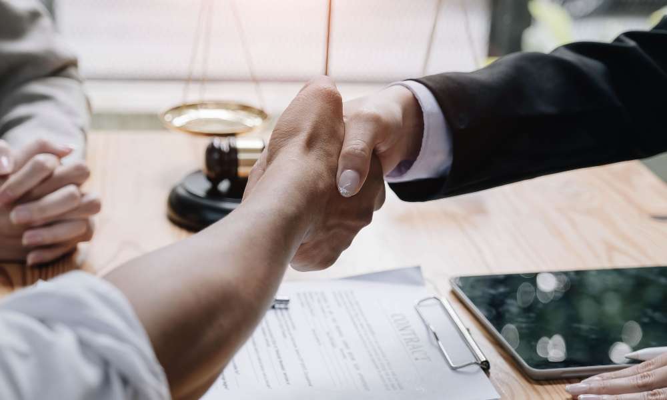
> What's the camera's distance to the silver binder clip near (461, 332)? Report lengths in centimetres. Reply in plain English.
The camera is separated from the silver binder clip near (461, 332) by 87.1 cm.
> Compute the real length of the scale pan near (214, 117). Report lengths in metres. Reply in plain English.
The longest side of the scale pan near (214, 117) is approximately 0.117 m.
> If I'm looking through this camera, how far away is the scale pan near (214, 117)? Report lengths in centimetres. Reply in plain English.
The distance from the camera to the scale pan near (214, 117) is 121.2 cm.
